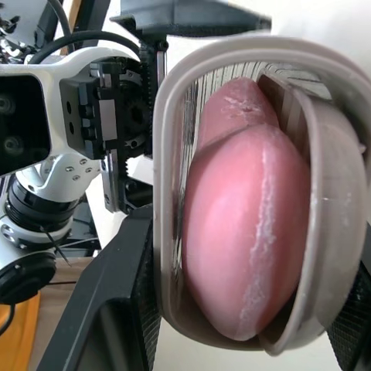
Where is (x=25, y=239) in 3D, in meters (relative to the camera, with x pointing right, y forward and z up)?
(-0.149, 0.291, -0.051)

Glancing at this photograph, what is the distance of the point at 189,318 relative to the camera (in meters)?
0.069

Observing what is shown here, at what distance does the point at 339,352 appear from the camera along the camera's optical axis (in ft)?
0.218

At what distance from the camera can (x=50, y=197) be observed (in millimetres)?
263

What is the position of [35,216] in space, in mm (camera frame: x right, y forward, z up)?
(-134, 278, -28)

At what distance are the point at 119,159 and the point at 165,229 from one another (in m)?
0.096

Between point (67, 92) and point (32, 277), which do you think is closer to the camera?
point (67, 92)

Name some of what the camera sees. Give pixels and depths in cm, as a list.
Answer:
- soap (245, 239): 5.3 cm

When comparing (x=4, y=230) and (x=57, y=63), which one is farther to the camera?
(x=4, y=230)

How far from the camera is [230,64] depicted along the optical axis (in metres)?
0.060

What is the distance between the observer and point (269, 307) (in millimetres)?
56

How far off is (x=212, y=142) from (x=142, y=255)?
0.090ft

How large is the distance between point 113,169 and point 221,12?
9.1cm

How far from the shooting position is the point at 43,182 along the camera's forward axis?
9.97 inches

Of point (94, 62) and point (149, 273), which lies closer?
point (149, 273)

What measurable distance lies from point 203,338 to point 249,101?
0.179 feet

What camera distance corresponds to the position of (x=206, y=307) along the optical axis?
62mm

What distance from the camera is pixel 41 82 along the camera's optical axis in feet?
0.488
